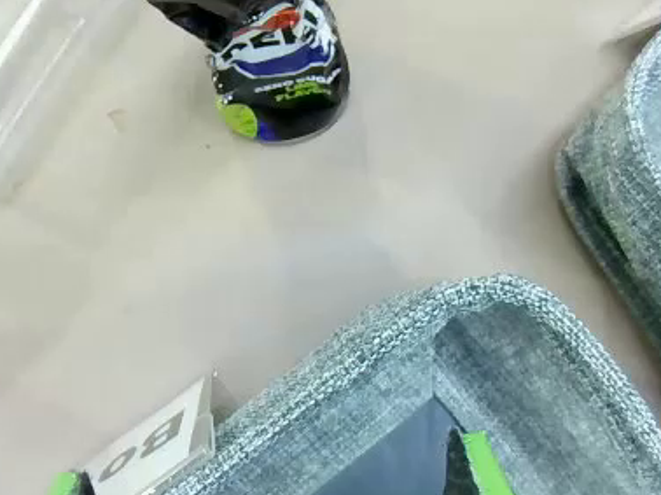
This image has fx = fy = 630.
Query: Tell me the distance from the camera to the spot at pixel column 649, row 492. No need to be exact. Spell it out.
Result: Seventeen centimetres
Query: Is the dented black-blue Pepsi can at column 249, row 13 out past 10 centimetres from the camera? True or false?
Result: True
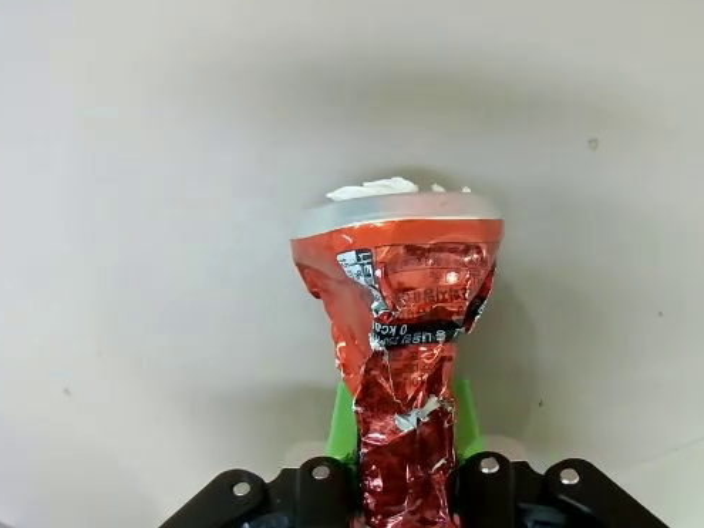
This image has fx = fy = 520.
Query: Tell me the distance from the camera to the spot at pixel column 406, row 255. No need to be exact. Spell it out.
Result: Eleven centimetres
Query: Is the crushed red can at column 404, row 353 out past 6 centimetres from the camera? True or false?
Result: True
